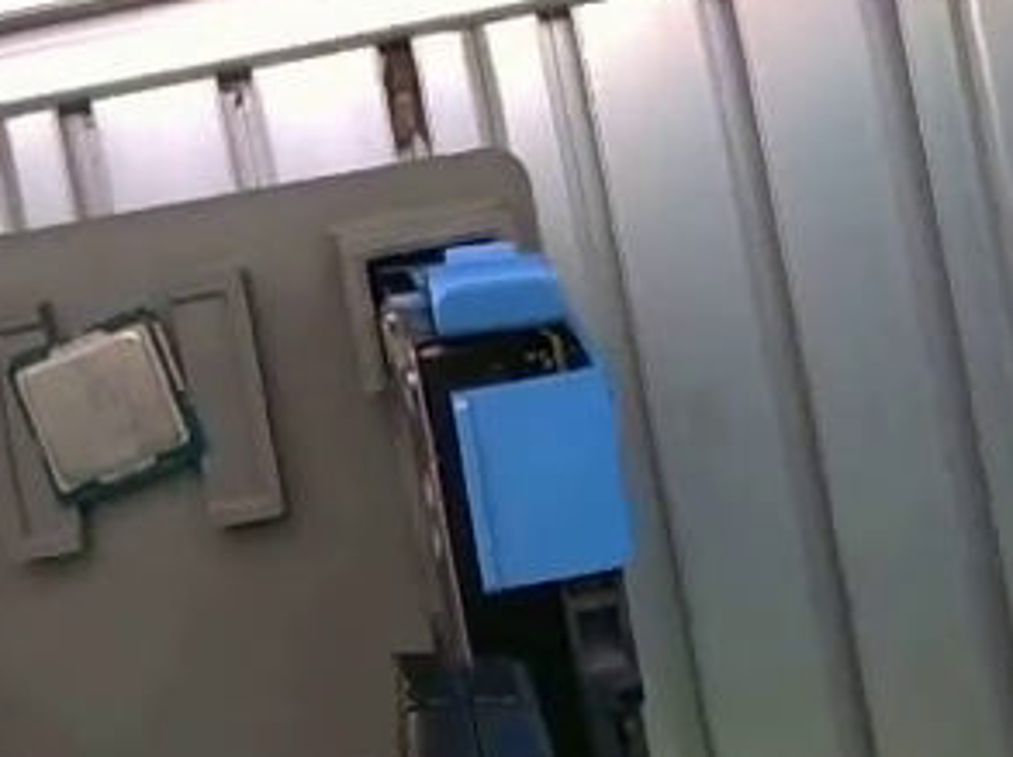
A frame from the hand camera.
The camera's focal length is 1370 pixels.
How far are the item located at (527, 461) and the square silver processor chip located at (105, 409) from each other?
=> 162 mm
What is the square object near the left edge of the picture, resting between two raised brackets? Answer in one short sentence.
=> It looks like a computer processor chip.
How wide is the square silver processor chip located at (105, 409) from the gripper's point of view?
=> 37 mm
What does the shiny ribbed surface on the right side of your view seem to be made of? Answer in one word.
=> Metal
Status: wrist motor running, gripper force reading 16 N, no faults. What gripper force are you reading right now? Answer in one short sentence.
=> The gripper force reading is 16 N.
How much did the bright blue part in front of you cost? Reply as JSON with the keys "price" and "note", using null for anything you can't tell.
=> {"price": null, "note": "The price can't be told from the photo."}
